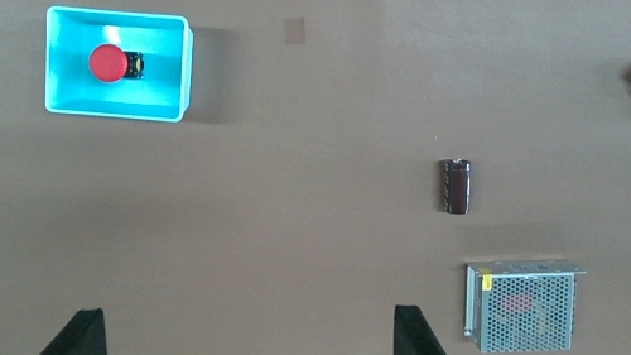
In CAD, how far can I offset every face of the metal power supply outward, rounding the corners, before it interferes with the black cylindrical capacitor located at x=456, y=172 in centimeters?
7.0
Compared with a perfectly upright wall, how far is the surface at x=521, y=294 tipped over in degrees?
88
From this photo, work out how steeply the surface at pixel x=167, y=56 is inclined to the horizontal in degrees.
1
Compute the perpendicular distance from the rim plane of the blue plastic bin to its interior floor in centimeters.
6.7
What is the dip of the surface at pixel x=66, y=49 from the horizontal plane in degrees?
83
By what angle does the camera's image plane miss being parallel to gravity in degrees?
76
